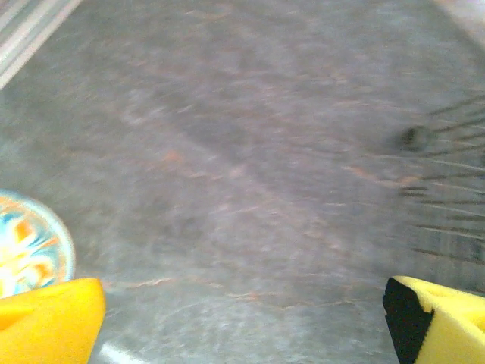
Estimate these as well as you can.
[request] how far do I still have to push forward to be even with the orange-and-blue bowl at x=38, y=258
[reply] 0.134 meters
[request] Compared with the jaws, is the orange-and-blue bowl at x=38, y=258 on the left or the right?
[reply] Left
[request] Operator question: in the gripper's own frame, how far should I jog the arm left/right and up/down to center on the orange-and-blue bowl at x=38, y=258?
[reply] 0.181 meters to the left and 0.102 meters down
